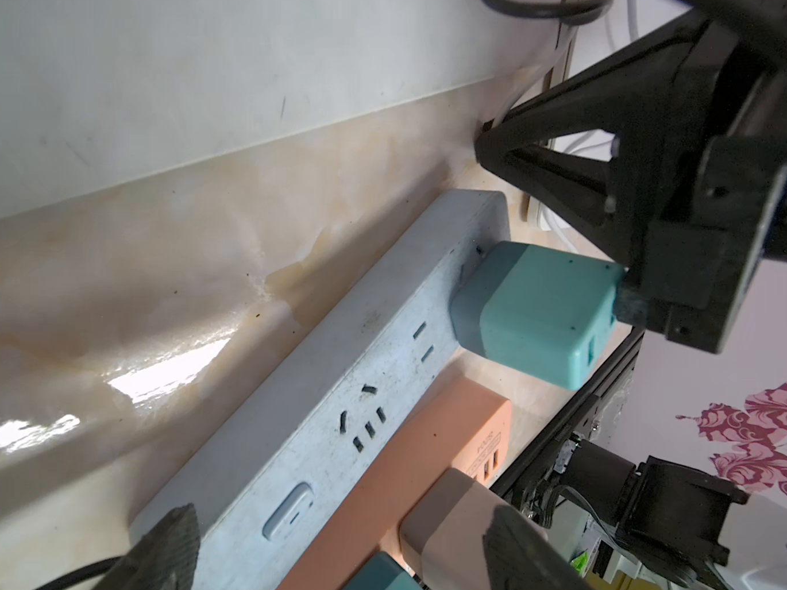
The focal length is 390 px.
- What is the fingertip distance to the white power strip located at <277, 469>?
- Close to 2.4 cm.
